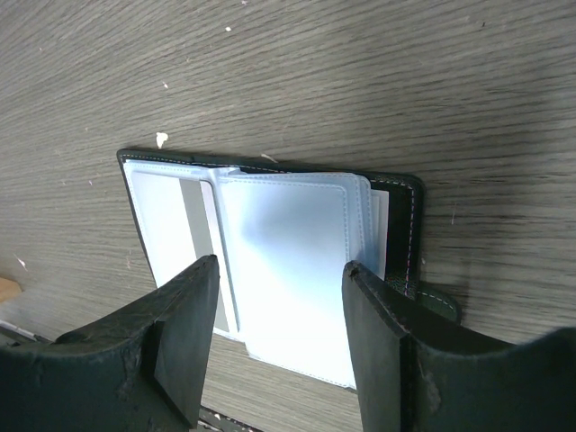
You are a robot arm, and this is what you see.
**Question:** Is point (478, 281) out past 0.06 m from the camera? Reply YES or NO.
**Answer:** YES

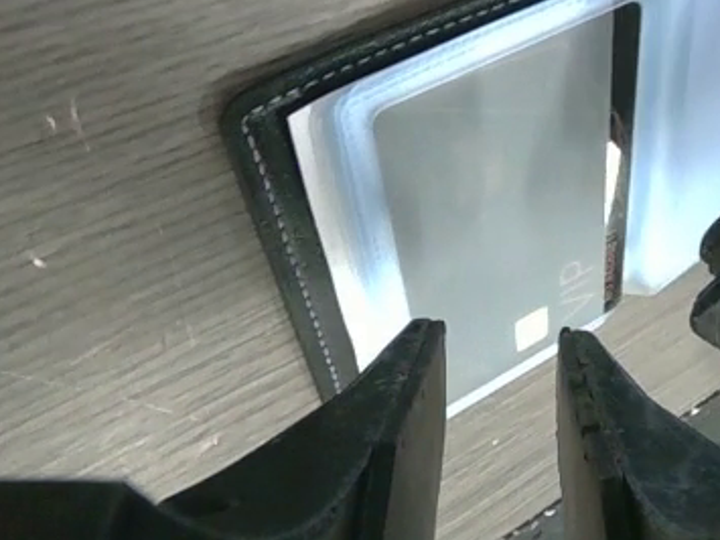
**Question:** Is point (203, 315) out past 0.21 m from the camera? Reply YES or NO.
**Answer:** NO

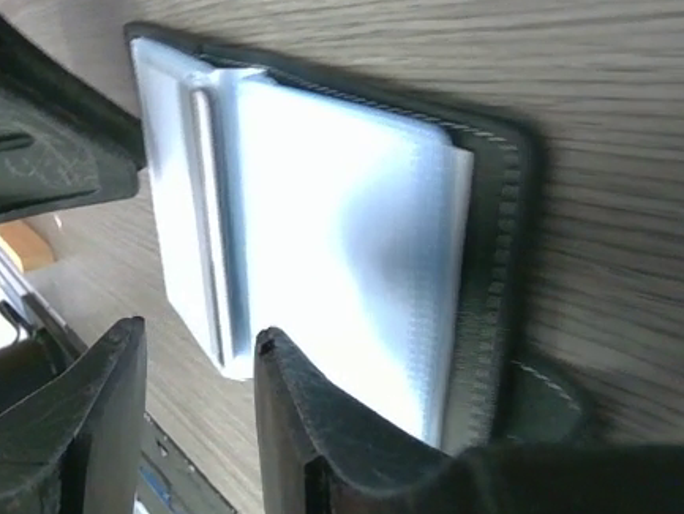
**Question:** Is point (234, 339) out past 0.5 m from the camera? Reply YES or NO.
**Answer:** NO

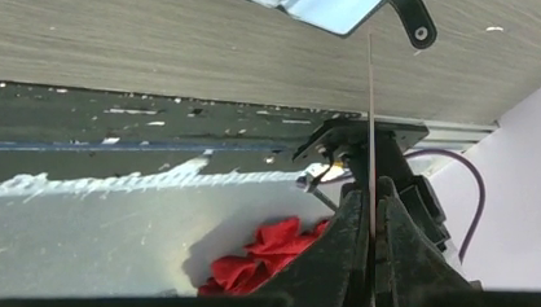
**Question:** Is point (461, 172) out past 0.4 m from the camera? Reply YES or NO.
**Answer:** YES

